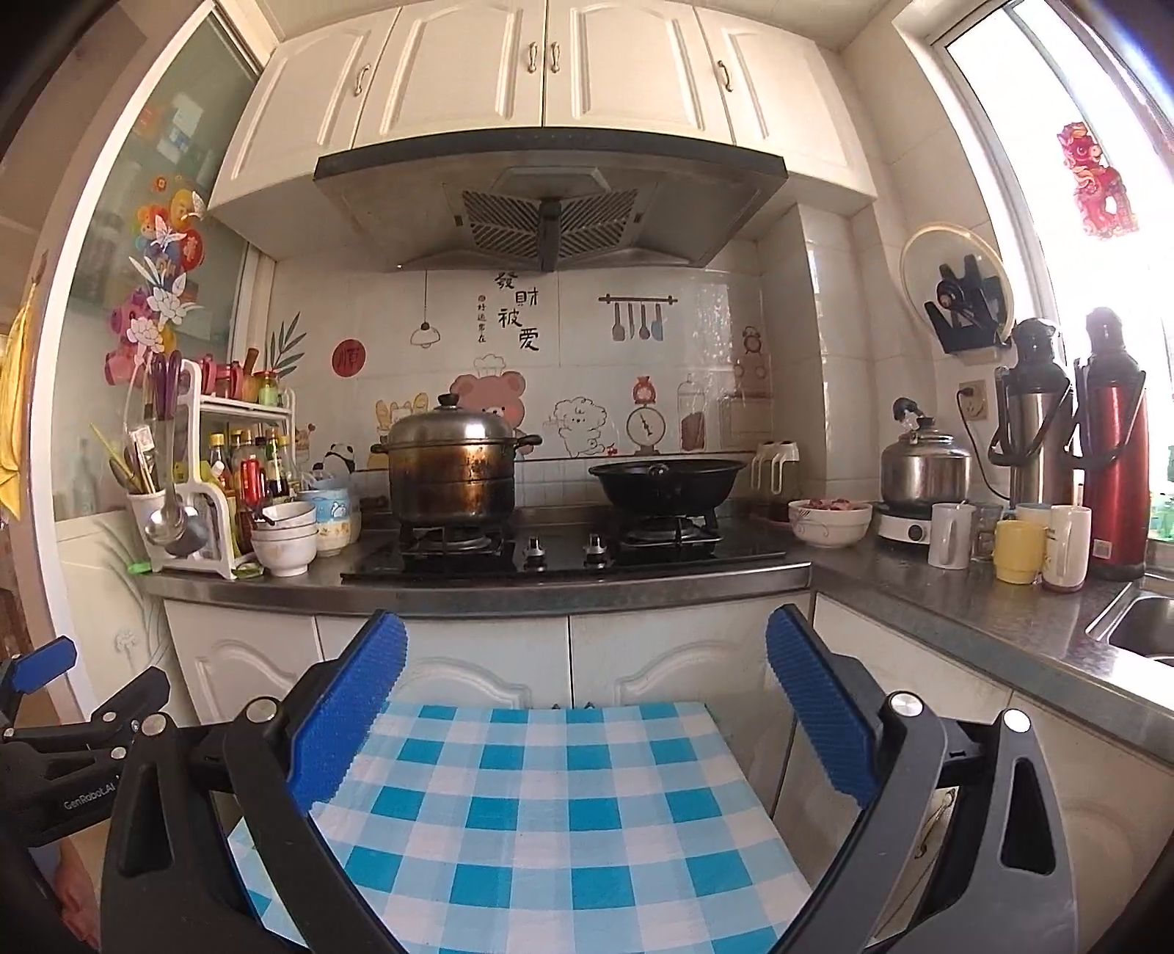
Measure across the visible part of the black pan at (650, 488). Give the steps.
Real size ≈ 25.1 cm
Opposite edges: (605, 490), (732, 485)
Size in pixels = √((732 - 605)² + (490 - 485)²) = 127 px
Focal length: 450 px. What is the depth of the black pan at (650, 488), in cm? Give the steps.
Distance from the camera = focal length · real size / size in pixels = 450 · 25.1 / 127 = 88.9 cm
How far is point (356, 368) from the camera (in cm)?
108.2
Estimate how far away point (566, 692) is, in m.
0.658
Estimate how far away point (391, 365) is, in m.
1.093
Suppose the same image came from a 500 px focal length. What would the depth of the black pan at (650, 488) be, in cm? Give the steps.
Distance from the camera = focal length · real size / size in pixels = 500 · 25.1 / 127 = 98.8 cm
